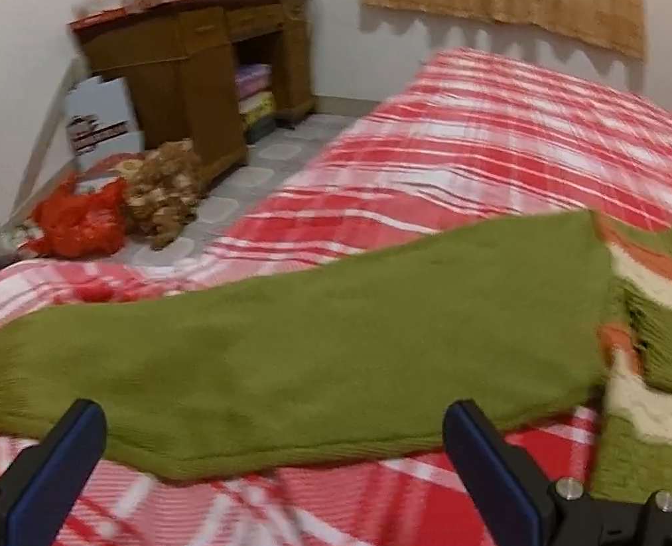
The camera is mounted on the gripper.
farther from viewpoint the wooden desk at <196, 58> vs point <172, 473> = wooden desk at <196, 58>
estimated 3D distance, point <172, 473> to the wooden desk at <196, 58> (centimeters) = 143.4
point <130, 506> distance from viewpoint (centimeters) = 12.5
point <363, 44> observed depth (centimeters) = 195.6
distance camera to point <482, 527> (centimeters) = 13.1
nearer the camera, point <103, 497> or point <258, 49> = point <103, 497>
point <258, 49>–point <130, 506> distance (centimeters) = 204.1
